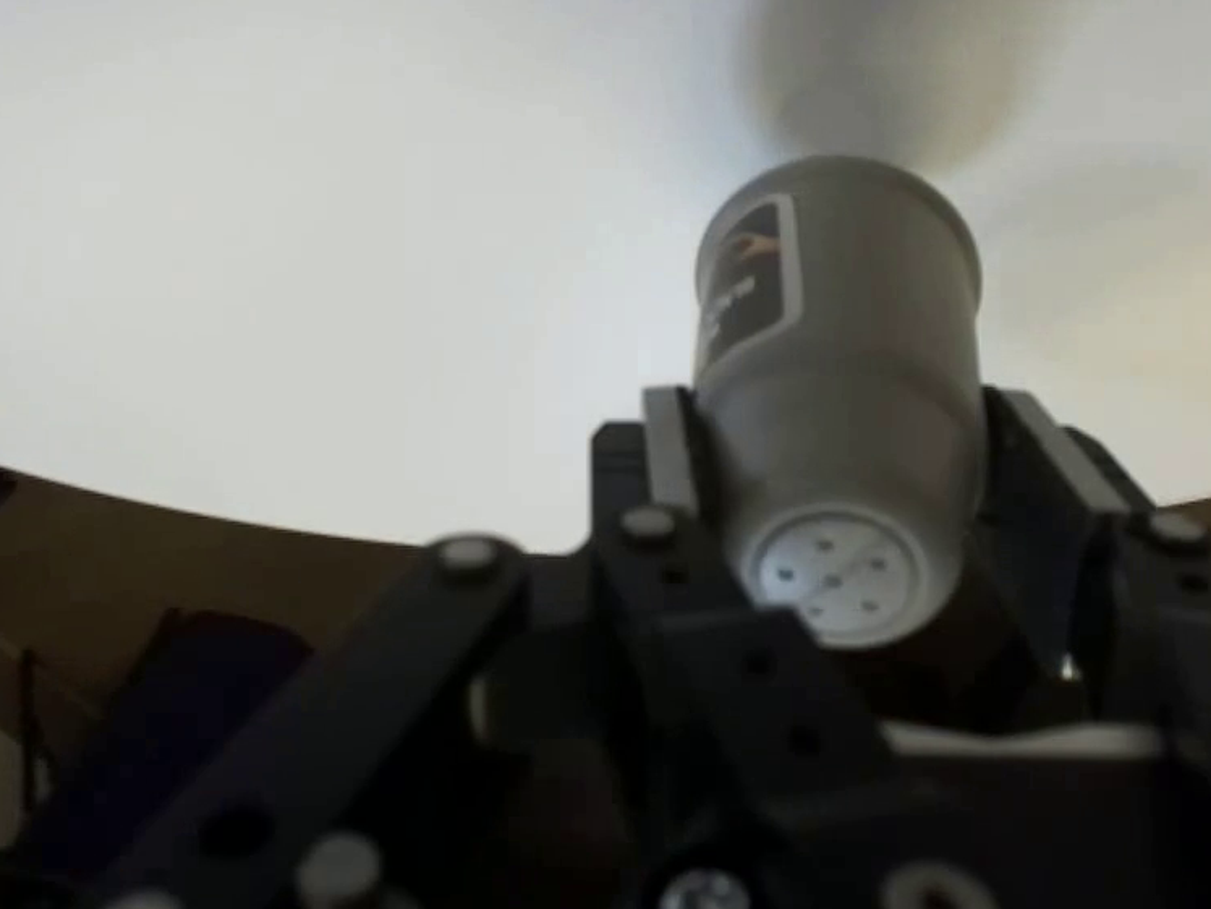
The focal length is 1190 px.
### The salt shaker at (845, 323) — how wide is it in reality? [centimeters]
Roughly 3.7 centimeters

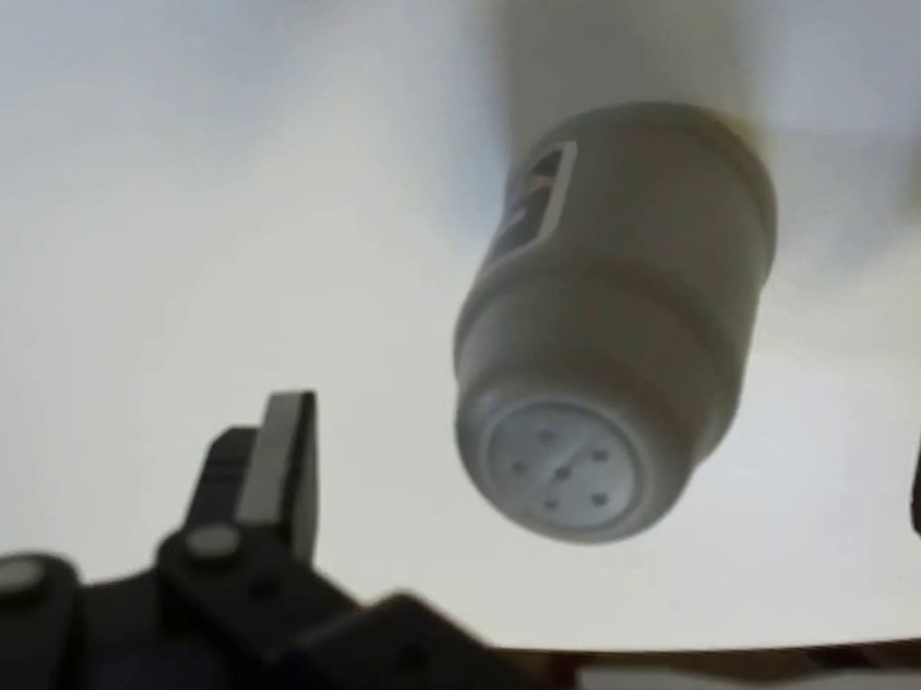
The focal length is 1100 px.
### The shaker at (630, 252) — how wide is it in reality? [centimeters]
Roughly 3.9 centimeters

